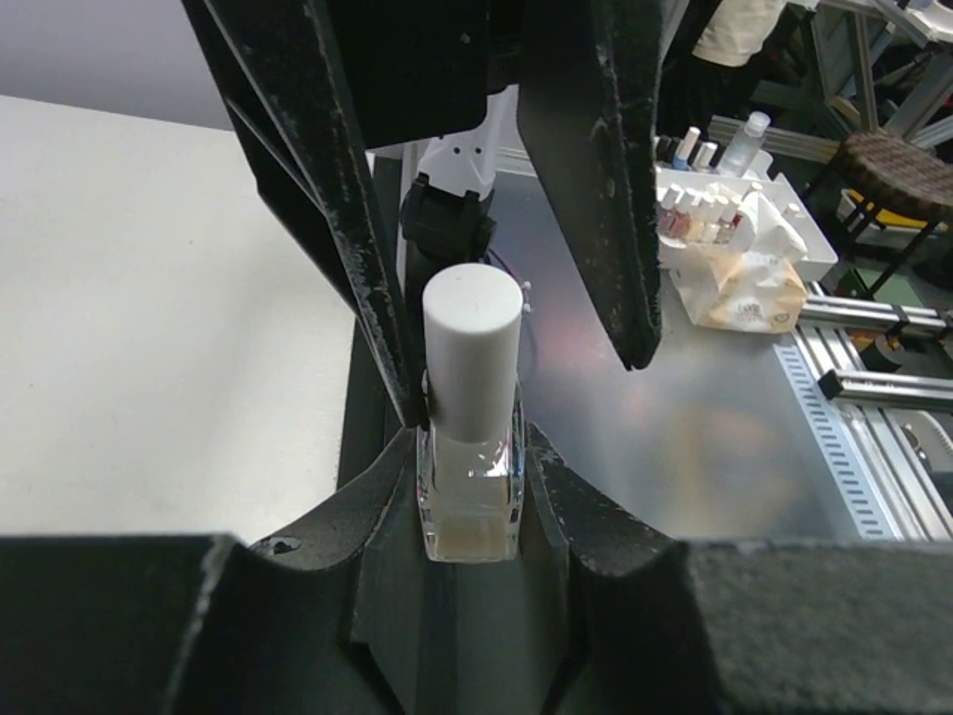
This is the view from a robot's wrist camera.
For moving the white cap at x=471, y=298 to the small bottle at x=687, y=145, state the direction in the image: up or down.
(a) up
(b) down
a

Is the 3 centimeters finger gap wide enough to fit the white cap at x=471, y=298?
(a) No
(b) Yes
b

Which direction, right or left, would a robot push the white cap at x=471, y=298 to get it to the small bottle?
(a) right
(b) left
a

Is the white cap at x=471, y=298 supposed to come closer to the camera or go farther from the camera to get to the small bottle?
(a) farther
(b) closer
a

